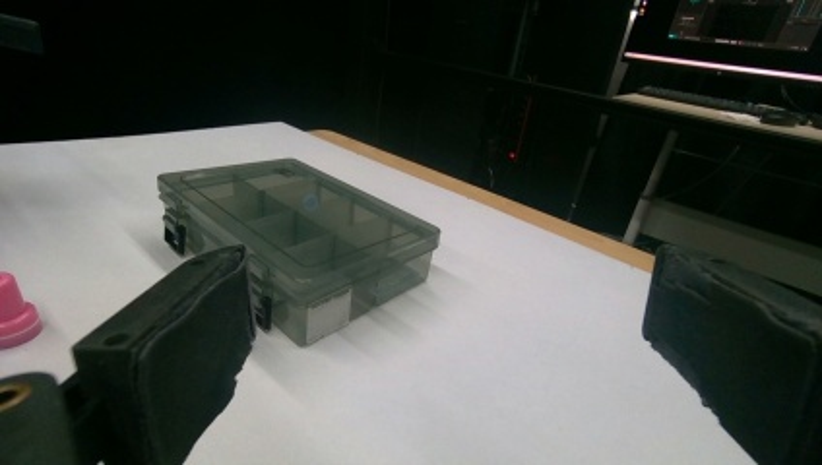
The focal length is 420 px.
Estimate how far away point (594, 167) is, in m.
1.974
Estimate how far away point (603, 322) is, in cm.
32.7
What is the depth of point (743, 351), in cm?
6.6
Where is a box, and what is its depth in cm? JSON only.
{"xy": [320, 272], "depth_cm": 24.7}
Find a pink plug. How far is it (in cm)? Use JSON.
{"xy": [22, 324], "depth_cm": 23.1}
